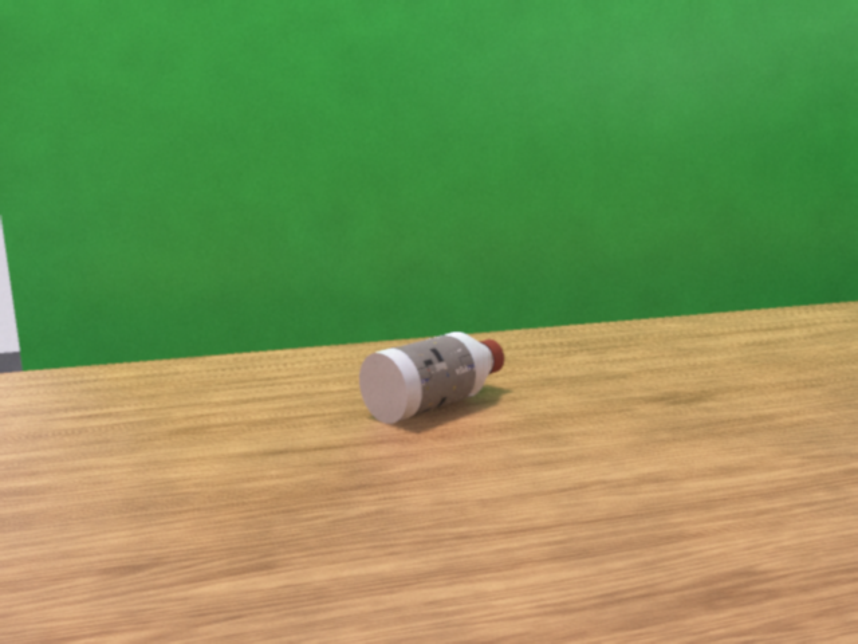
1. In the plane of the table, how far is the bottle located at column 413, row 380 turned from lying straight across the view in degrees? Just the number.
45
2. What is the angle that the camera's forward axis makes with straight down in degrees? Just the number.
78
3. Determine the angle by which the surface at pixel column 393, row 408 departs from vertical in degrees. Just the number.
0
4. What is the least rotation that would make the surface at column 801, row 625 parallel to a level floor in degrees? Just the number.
0
